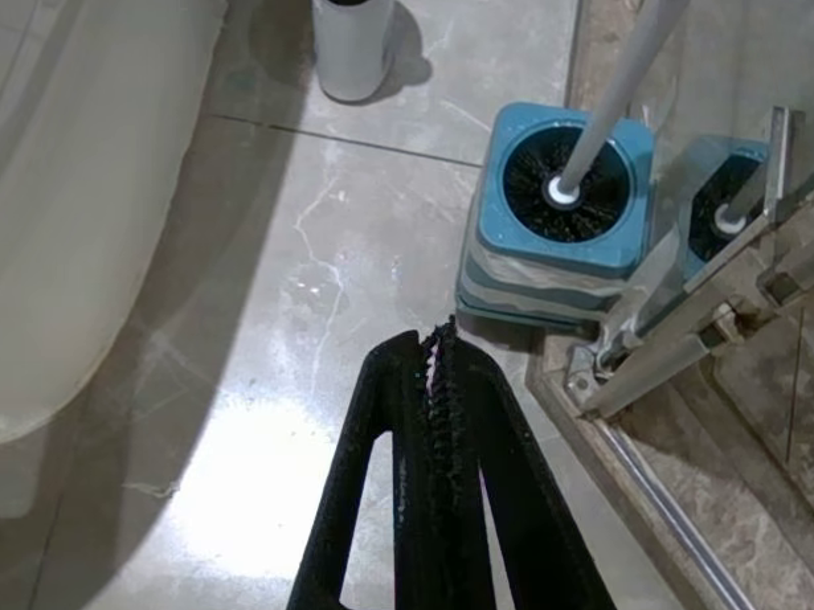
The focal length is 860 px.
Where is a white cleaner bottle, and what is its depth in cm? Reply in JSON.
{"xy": [365, 66], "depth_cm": 63.7}
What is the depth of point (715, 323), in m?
0.387
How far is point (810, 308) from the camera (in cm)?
62.9
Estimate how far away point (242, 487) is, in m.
0.624
